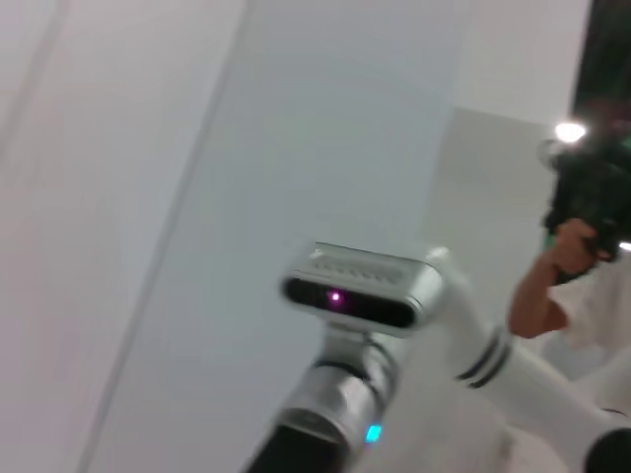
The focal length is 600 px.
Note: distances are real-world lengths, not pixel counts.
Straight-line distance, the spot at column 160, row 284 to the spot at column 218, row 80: 361 millimetres.
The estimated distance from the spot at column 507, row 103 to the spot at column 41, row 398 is 1906 millimetres.
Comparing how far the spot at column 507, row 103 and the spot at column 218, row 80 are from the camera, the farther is the spot at column 507, row 103.
